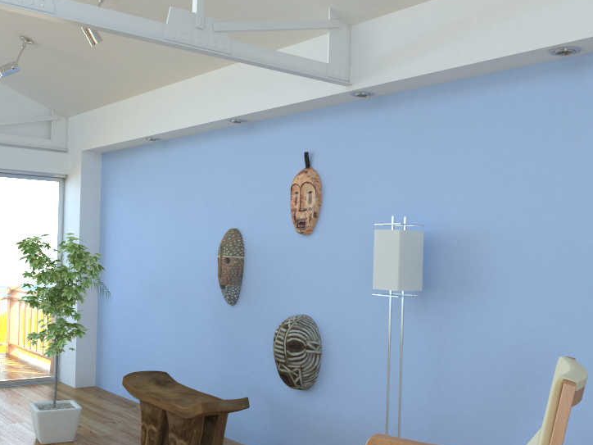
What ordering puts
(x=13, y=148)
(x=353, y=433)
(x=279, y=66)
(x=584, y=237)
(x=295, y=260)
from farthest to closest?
(x=13, y=148) → (x=295, y=260) → (x=353, y=433) → (x=279, y=66) → (x=584, y=237)

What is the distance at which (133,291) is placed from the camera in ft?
20.5

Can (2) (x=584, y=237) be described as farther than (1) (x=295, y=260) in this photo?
No

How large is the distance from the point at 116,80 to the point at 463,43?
10.6 ft

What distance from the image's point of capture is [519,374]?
327cm

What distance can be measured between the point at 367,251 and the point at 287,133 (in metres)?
1.05

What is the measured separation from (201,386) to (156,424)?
3.32 feet

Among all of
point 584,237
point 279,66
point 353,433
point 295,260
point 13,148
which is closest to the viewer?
point 584,237

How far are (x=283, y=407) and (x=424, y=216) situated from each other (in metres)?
1.64

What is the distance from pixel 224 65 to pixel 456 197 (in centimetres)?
204

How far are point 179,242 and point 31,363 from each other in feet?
7.55

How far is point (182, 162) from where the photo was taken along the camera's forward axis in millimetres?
5696

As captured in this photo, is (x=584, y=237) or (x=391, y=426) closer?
(x=584, y=237)

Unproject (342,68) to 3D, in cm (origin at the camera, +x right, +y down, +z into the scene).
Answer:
(25, -82, 392)

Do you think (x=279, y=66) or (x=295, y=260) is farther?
(x=295, y=260)

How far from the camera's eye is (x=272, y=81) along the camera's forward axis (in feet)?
14.7

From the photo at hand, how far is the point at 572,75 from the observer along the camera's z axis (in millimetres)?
3163

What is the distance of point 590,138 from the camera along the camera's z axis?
308 centimetres

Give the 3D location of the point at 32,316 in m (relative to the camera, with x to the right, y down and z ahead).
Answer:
(-2.51, 0.90, 6.84)

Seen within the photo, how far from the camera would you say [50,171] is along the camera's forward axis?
685 centimetres

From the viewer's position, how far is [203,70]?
200 inches

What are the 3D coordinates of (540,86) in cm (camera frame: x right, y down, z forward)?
(108, -60, 328)

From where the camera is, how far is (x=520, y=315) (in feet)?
10.8
